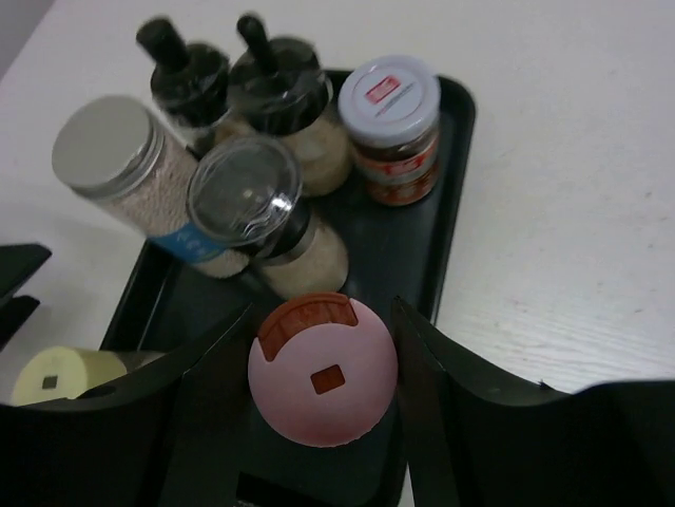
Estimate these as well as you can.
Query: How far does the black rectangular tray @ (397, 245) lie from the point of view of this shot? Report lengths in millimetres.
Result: Looks like 317 mm.
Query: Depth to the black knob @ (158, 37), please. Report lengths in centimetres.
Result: About 24.2 cm.
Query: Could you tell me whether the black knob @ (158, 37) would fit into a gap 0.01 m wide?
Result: no
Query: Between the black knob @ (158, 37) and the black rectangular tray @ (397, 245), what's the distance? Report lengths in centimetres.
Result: That's roughly 20.7 cm.
